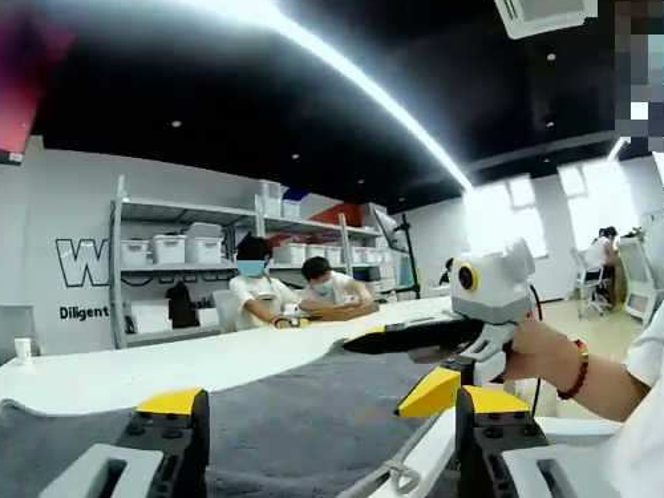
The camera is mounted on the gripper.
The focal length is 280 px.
Checking the surface at [385, 171] against the surface at [503, 284], the one with less depth is the surface at [503, 284].
Checking the surface at [436, 395] against the surface at [396, 318], the one with less depth is the surface at [436, 395].
Checking the surface at [274, 389] against the surface at [312, 128], the one with less depth is the surface at [274, 389].
The surface at [186, 380] is at a depth of 46 centimetres.
The distance separating the surface at [274, 389] and the surface at [312, 128] is roughly 314 centimetres.
Taking depth into account, the surface at [503, 284] and the surface at [186, 380] are 56 centimetres apart.
